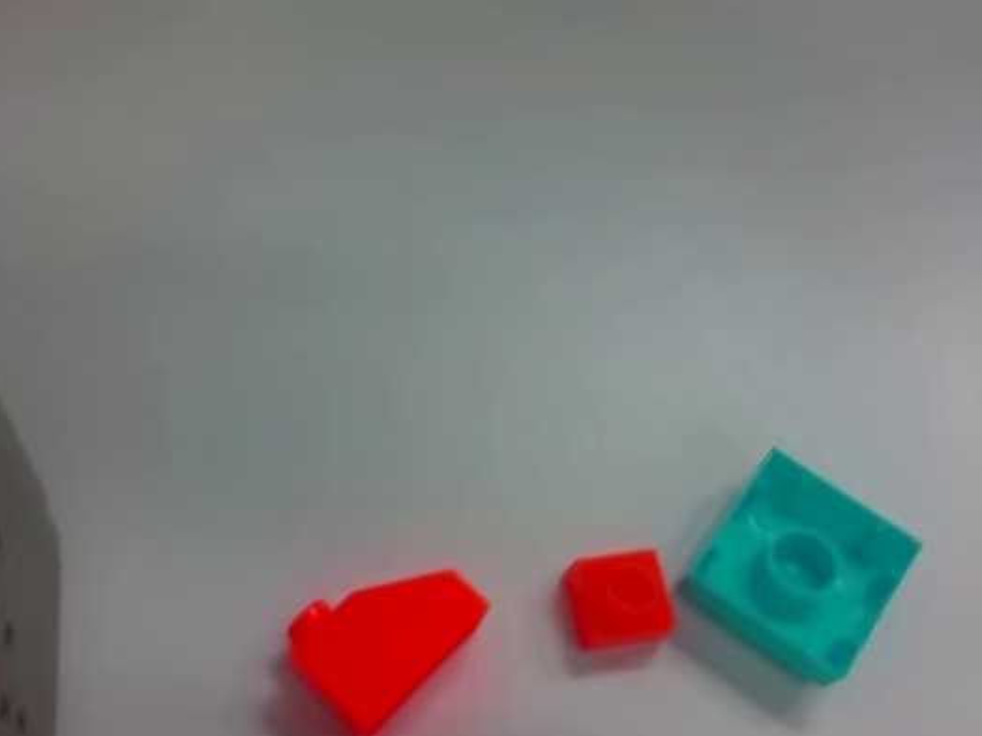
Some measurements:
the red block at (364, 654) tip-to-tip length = 0.030m.
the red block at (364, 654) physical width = 0.020m.
